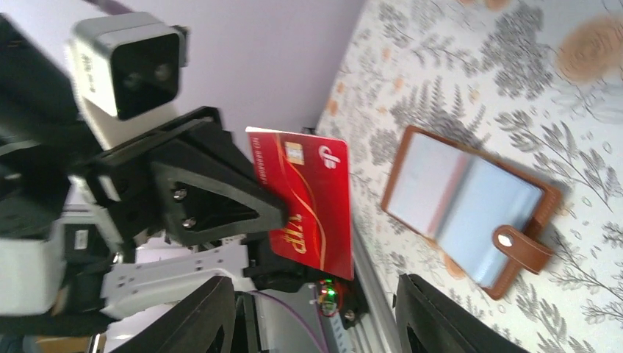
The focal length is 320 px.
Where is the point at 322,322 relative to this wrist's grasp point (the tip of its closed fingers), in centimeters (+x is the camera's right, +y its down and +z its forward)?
(1.6, 21.8, 45.8)

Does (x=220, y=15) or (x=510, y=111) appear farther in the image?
(x=220, y=15)

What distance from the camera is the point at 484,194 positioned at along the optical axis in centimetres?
26.9

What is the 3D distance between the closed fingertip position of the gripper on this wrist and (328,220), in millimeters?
63

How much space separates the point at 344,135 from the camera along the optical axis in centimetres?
53.3

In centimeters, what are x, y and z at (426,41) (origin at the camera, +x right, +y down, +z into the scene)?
(13.2, -16.0, 36.4)

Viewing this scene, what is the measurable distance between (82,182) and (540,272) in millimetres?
306

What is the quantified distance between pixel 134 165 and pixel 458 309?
0.537ft

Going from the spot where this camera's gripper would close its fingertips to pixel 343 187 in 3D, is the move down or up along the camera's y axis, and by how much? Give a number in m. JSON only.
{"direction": "up", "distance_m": 0.030}

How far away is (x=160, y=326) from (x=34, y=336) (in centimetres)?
48.7

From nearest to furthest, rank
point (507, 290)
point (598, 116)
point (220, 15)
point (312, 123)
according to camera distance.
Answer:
1. point (598, 116)
2. point (507, 290)
3. point (220, 15)
4. point (312, 123)

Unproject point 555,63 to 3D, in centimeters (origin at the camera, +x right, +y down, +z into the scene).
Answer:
(18.3, -8.7, 23.5)

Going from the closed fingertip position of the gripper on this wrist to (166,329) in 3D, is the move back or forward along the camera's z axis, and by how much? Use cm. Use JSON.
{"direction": "back", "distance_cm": 3.3}

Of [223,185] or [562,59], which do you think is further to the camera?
[562,59]

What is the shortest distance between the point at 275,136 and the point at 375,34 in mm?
388

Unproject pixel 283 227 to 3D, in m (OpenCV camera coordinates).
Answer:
(-0.016, 0.026, 0.171)

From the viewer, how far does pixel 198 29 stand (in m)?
0.504

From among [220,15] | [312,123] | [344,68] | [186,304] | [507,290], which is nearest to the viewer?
[186,304]

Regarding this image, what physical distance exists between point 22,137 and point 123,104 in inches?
3.79

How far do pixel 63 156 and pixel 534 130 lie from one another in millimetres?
347

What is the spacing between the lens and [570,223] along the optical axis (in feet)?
0.718

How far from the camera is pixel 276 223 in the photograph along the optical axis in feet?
0.558

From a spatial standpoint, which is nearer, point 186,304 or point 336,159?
point 186,304

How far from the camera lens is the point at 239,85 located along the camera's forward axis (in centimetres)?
59.0

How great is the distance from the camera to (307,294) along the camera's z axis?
61.4 cm

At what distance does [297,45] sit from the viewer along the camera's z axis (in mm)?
561

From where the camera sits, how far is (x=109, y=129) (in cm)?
17.2
